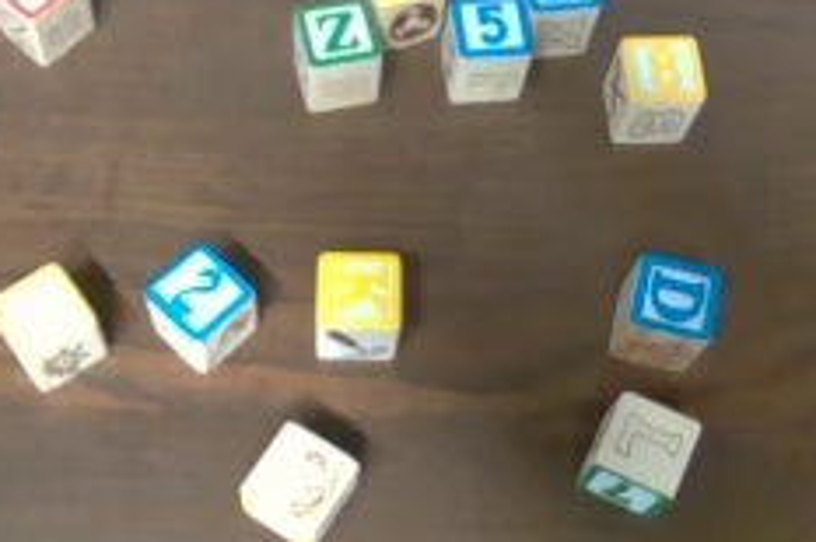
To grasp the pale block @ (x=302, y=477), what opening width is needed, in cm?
roughly 3.2 centimetres

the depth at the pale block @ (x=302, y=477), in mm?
I'd estimate 389 millimetres.

